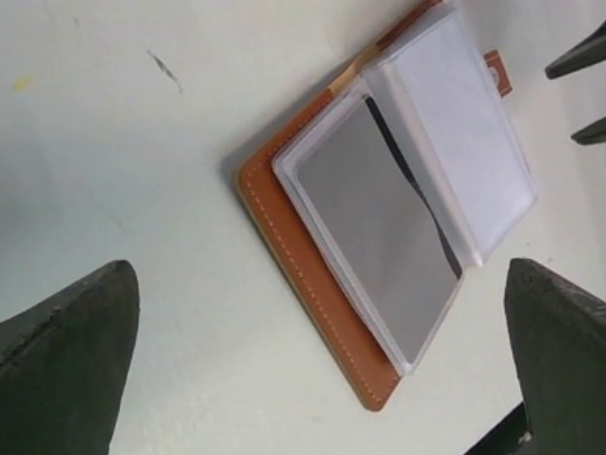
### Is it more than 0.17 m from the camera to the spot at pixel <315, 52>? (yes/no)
yes

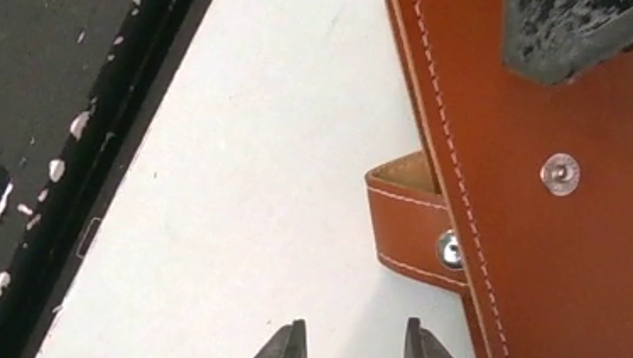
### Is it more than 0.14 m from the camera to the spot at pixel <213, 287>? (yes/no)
yes

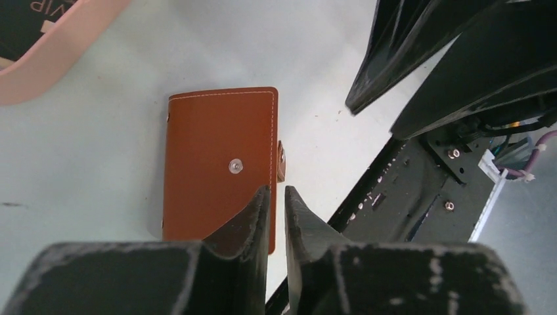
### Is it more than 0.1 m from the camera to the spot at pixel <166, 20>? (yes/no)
yes

